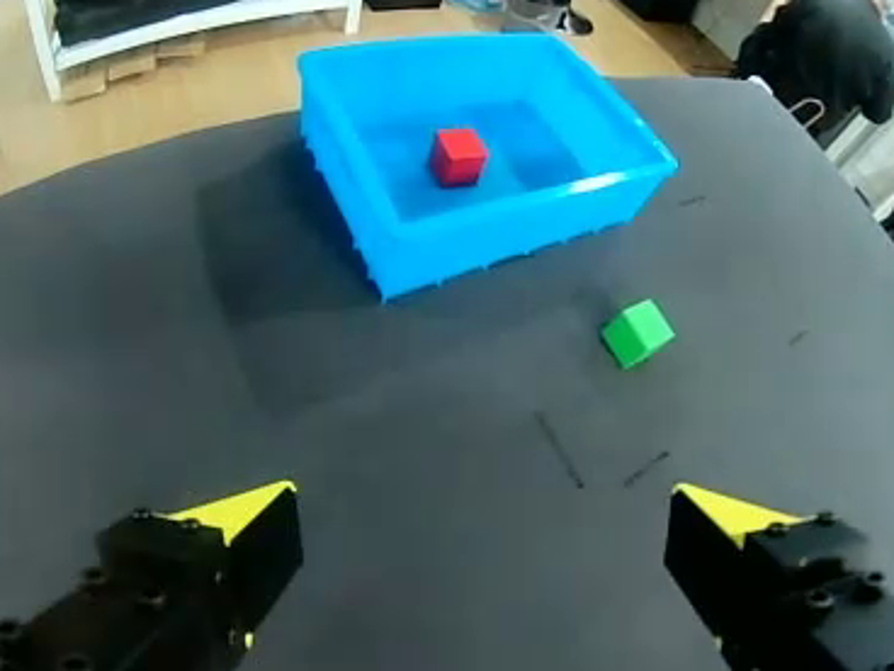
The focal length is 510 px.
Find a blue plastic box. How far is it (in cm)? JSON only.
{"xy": [574, 166], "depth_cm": 41.2}
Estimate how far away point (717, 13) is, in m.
2.33
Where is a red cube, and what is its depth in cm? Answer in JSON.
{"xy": [455, 161], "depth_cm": 33.5}
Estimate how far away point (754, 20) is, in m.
2.16
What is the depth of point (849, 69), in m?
1.25
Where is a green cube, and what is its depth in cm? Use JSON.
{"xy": [640, 329], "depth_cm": 30.6}
